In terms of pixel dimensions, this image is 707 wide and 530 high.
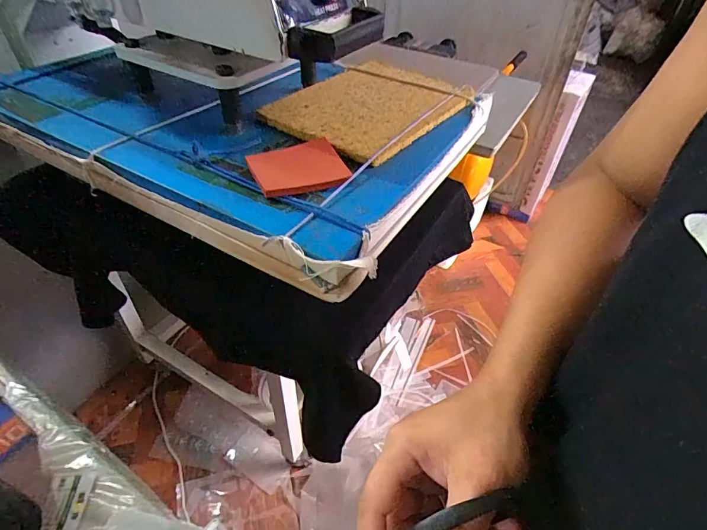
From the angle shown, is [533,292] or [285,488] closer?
[533,292]

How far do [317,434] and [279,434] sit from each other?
693 millimetres

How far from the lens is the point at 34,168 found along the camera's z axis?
0.61 metres

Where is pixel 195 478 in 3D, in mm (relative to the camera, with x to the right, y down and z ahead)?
(-437, 592, 1146)

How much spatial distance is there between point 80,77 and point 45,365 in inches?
39.24

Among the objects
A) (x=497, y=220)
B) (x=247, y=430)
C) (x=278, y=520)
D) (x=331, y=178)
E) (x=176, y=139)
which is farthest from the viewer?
(x=497, y=220)

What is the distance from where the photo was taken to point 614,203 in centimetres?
30.3

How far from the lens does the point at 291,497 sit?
3.627 ft

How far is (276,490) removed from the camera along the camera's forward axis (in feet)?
3.72

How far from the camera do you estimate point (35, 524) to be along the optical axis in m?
0.40

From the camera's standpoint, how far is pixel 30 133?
48.9 centimetres

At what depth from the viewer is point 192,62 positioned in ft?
1.49

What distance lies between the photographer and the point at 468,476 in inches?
8.68

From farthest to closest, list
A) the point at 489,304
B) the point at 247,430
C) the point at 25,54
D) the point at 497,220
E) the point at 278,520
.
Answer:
1. the point at 497,220
2. the point at 489,304
3. the point at 247,430
4. the point at 278,520
5. the point at 25,54

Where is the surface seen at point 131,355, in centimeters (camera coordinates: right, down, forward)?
(-72.5, 29.5, 135.4)

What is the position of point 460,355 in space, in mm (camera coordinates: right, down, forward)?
(393, 330, 1514)

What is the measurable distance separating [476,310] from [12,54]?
1.55m

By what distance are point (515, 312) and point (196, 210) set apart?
0.963ft

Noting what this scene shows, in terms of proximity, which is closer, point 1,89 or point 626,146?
point 626,146

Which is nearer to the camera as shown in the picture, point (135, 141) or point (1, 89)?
point (135, 141)

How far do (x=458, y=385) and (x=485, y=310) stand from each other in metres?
0.40

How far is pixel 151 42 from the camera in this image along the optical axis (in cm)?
49.3

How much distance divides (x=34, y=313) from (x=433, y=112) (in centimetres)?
127.6
